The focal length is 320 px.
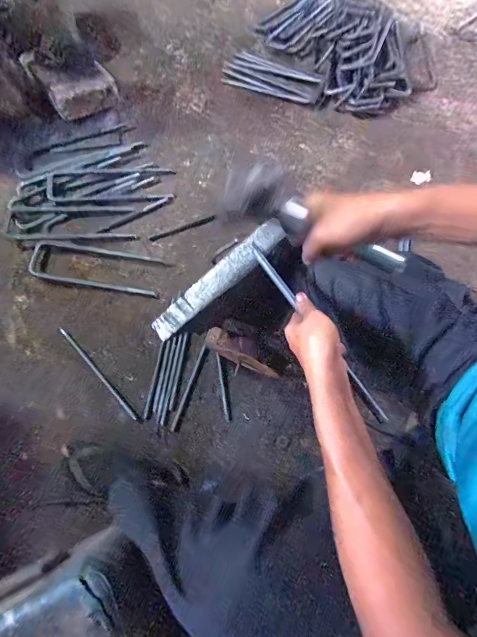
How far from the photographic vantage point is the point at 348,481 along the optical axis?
302mm

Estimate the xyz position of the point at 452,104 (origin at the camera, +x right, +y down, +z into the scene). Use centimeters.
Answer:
(71.6, -71.6, 106.2)

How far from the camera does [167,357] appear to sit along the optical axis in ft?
2.642

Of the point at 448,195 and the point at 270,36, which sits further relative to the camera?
the point at 270,36

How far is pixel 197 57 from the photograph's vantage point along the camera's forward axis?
1143 millimetres

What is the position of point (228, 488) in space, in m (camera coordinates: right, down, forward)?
(-0.020, 0.355, 0.664)

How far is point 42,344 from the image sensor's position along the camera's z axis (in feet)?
2.617

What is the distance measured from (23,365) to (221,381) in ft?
1.576

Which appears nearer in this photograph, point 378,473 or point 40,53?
point 378,473

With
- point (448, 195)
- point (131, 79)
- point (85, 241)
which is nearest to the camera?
point (448, 195)

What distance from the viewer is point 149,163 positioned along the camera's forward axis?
96.3cm

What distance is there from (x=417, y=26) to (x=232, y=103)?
0.780 meters

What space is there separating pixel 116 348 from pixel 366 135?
3.252 feet

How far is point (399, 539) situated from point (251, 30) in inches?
60.98

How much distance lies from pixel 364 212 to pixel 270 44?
119.3cm

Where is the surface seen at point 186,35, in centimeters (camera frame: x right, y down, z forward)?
(-19.2, -104.6, 117.4)

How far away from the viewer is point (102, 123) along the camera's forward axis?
1.006 m

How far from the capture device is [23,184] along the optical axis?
0.939m

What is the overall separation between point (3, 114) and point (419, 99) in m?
1.313

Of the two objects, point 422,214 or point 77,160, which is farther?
point 77,160

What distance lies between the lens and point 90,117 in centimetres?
100.5

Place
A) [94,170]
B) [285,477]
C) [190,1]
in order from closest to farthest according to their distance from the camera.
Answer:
1. [285,477]
2. [94,170]
3. [190,1]

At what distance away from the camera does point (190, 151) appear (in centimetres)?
101.5
